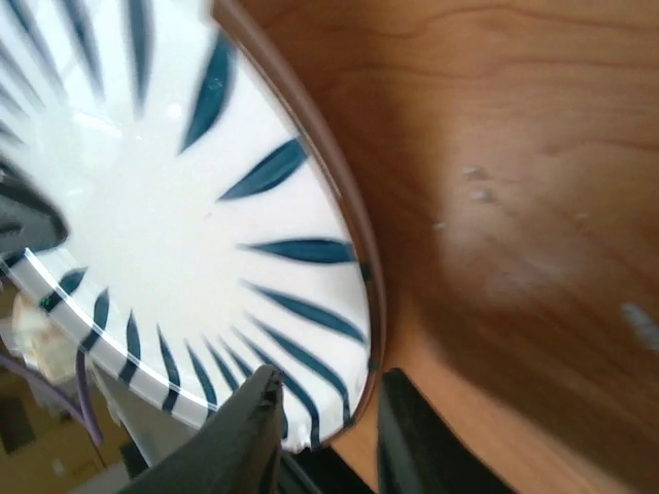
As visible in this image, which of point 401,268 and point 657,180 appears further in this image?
point 401,268

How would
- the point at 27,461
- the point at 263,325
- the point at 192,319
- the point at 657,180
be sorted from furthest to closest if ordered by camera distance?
the point at 27,461 > the point at 192,319 > the point at 263,325 > the point at 657,180

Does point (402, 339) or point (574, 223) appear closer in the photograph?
point (574, 223)

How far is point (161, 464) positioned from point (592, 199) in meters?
0.077

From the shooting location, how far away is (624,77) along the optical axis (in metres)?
0.056

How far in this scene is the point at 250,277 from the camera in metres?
0.130

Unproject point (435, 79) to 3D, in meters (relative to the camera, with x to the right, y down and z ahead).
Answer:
(0.020, -0.032, 0.077)

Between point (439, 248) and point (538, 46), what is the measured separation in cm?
4.3

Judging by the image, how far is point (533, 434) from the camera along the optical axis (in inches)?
3.51

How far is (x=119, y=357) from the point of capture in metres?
0.214

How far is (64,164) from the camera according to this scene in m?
0.165

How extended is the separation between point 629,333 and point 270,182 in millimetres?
84

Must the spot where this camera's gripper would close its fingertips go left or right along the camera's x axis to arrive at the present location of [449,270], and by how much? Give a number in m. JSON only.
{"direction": "right", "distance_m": 0.025}

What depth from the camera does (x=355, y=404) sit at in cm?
12.4

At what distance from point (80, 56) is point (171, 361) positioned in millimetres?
136

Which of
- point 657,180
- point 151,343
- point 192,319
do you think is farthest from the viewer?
point 151,343

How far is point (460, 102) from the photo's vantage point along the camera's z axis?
0.075 m

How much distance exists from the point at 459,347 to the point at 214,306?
9.3 centimetres

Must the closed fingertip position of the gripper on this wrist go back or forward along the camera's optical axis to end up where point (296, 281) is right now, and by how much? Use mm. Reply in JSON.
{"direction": "forward", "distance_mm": 23}

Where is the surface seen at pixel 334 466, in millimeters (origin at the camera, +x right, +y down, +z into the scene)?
(2, 95, 171)

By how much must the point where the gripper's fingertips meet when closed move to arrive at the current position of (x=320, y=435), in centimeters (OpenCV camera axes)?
(-0.4, 3.4, 4.4)

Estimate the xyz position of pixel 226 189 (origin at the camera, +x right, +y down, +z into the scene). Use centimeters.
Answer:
(-3.0, -1.6, 11.8)

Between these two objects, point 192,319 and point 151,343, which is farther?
point 151,343

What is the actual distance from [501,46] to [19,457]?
9.629 feet

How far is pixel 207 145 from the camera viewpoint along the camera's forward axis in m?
0.115

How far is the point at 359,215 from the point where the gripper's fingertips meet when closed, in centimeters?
4.0

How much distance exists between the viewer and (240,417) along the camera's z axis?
0.227 feet
